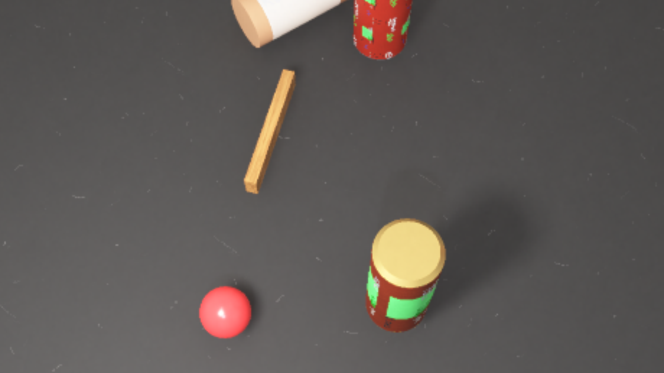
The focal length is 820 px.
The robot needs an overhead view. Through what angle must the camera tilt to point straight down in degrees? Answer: 24
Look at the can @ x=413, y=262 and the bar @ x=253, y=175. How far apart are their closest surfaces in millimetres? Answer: 135
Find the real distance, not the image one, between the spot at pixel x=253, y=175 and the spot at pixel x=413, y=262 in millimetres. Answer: 209
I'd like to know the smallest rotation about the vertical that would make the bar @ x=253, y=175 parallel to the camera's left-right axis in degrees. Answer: 74
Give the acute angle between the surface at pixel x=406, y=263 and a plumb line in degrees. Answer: 90
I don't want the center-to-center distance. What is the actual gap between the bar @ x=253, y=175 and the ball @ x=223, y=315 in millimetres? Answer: 98
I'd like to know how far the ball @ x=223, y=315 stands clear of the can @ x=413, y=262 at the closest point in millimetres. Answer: 98
